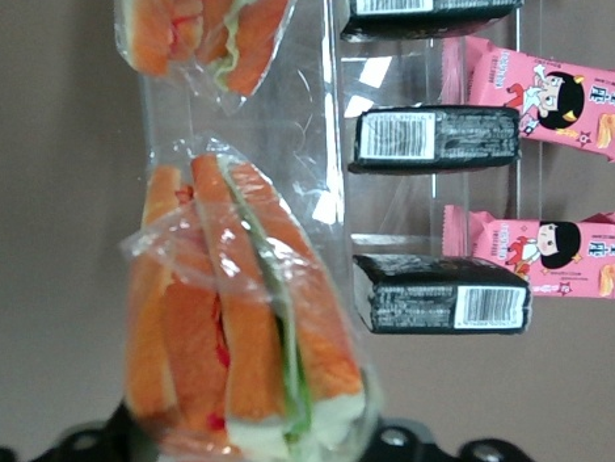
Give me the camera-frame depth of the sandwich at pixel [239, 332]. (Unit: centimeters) 11.7 cm from the camera.
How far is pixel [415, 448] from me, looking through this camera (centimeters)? Somewhere near 10.4 cm.
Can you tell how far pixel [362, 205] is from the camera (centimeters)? About 36.1 cm.
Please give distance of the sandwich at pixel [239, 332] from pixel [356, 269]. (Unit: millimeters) It's about 148 mm.
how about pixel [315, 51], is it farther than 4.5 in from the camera yes
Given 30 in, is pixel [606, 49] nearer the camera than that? yes
